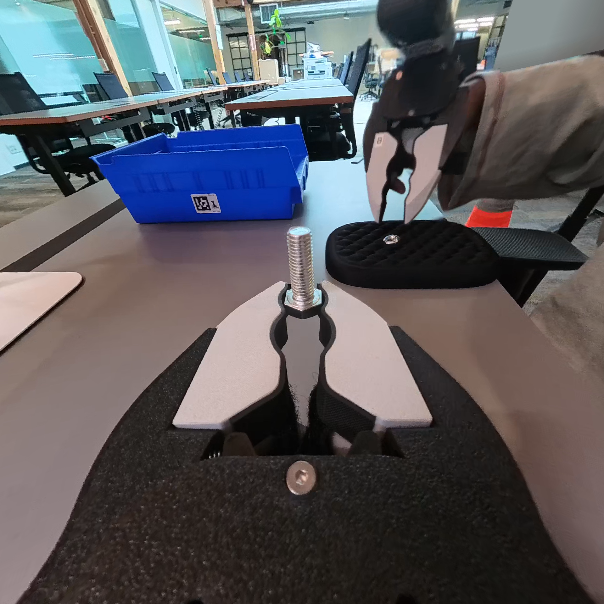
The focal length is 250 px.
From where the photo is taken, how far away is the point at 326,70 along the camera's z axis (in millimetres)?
4836

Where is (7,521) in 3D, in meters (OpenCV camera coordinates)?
(-0.158, 0.118, 0.136)

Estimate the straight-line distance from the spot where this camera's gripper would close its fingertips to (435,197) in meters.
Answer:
0.83

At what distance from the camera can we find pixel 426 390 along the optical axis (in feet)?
0.23

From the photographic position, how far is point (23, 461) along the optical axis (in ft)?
0.52

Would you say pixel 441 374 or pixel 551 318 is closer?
pixel 441 374

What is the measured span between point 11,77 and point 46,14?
3224 mm

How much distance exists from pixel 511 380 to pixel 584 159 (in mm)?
262

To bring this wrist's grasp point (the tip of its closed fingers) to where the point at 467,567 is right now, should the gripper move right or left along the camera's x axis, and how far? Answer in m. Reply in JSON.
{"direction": "right", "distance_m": 0.026}

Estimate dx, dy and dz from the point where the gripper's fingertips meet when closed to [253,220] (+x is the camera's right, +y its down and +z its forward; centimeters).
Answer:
(-7.9, -12.4, 26.8)

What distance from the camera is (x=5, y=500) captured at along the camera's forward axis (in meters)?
0.14

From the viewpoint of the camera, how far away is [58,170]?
6.187 ft

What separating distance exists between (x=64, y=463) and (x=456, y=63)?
0.43m

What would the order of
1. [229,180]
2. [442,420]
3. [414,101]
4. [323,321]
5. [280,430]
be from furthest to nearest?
[229,180], [414,101], [280,430], [323,321], [442,420]

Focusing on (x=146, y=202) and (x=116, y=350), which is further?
(x=146, y=202)

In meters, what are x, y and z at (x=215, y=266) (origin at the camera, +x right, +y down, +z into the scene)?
(-0.107, -0.044, 0.314)

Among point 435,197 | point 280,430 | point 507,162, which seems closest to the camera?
point 280,430

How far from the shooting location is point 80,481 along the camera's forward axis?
14.8cm

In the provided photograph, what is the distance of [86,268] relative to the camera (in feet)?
1.08

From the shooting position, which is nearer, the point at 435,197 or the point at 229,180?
the point at 229,180

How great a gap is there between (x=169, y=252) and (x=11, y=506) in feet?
0.91

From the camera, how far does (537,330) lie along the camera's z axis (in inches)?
8.26

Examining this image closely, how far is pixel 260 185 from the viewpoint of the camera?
1.202 ft

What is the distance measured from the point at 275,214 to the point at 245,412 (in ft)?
1.23

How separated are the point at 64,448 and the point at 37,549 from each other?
51 millimetres

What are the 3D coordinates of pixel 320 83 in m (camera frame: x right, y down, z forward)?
(0.181, -2.120, 2.455)

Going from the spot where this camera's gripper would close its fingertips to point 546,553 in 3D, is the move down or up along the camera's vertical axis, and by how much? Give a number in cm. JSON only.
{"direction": "down", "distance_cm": 5.2}
